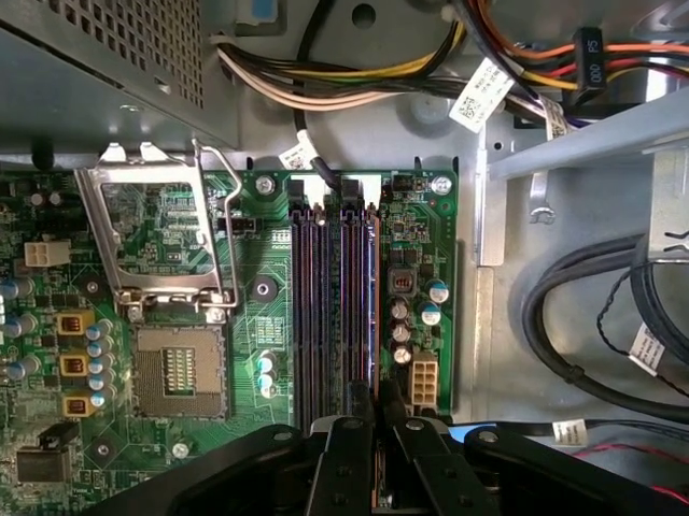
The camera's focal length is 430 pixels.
Operator: The surface at <233, 48> — depth?
Robot: Roughly 157 mm.
Operator: Is the ram at <374, 312> at less than 130 mm from the camera?
Robot: nope
Operator: Which of the surface at <36, 109> and the socket at <181, 371> is the camera farther from?
Robot: Farther: the socket at <181, 371>
Operator: Find the distance between the surface at <620, 312> and the camera.
Robot: Roughly 191 mm from the viewpoint.
